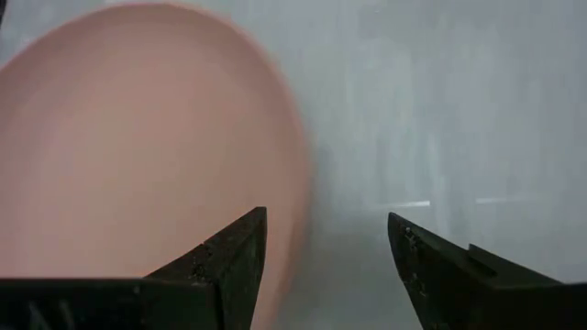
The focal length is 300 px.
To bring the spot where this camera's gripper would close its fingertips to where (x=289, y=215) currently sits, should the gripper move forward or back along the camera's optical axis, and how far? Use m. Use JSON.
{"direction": "forward", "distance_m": 0.031}

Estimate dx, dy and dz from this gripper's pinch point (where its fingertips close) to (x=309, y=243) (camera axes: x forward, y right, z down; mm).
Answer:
(27, -4, 17)

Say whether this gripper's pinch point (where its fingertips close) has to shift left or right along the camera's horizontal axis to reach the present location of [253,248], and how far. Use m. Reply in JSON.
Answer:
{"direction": "left", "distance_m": 0.022}

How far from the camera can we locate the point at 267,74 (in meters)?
0.16

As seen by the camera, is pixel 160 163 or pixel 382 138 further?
pixel 160 163

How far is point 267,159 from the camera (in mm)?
148

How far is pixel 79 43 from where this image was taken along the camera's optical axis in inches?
7.20

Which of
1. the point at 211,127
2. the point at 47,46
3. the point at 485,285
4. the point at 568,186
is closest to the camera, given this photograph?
the point at 485,285

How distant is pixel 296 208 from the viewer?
0.14 m

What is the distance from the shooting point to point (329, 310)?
5.06 inches

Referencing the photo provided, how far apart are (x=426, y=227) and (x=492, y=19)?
101 mm

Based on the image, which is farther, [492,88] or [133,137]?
[133,137]

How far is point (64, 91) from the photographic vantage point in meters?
0.19

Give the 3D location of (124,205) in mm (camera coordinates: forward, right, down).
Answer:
(164, -95, 22)

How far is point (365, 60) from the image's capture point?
0.484 ft

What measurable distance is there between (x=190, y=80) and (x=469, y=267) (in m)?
0.16

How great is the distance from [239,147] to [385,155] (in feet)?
0.24

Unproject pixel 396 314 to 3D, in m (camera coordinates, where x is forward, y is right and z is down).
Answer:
(0.122, 0.042, 0.061)

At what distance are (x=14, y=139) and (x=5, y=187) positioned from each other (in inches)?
1.17

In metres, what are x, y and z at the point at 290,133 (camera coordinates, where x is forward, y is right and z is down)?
(0.147, -0.002, -0.016)

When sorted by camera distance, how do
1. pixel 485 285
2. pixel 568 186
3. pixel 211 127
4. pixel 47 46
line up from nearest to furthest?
1. pixel 485 285
2. pixel 568 186
3. pixel 211 127
4. pixel 47 46

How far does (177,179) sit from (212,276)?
110 millimetres

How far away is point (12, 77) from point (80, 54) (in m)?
0.04

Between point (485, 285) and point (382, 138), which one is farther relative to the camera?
point (382, 138)

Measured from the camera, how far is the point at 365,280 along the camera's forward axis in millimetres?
127

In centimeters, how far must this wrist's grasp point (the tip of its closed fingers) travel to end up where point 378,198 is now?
3.6

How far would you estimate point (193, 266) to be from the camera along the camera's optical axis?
64 mm
